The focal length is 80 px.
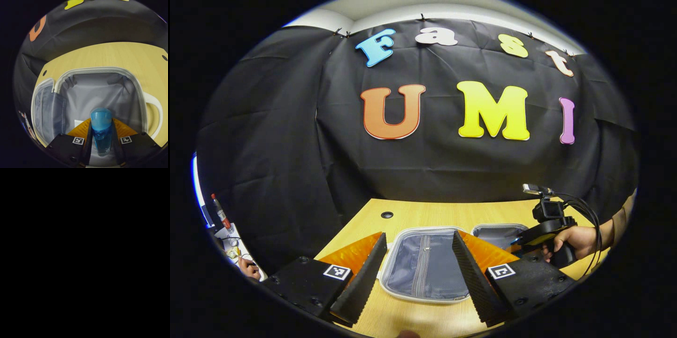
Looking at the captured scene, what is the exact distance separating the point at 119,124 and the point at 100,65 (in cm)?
29.0

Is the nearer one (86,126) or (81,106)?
(86,126)

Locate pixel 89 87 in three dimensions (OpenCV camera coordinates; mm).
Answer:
(16, 13, 239)

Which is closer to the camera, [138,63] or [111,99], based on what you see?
[111,99]

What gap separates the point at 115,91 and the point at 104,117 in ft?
0.39

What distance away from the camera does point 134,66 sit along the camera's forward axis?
10.31 inches

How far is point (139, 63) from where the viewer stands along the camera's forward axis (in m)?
0.26

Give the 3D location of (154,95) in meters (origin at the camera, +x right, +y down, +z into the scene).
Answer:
(0.235, 0.039, 0.172)

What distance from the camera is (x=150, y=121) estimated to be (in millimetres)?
139

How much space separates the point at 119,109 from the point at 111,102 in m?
0.03

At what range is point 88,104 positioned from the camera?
0.22 metres

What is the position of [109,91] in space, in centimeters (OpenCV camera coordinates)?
(7.2, 2.4, 20.8)

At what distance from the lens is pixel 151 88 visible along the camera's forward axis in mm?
191

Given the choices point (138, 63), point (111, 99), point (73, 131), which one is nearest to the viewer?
point (73, 131)

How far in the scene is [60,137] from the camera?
6.5cm

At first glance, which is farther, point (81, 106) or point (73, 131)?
point (81, 106)

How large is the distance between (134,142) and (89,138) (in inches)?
2.06

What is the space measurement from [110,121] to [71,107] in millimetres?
153

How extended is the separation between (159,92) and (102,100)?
212mm

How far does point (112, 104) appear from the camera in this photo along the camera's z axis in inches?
7.35

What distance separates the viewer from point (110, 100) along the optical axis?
0.20 metres

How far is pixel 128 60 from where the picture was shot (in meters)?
0.29

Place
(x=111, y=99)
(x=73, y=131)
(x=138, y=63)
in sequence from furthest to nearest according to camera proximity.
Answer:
(x=138, y=63) → (x=111, y=99) → (x=73, y=131)
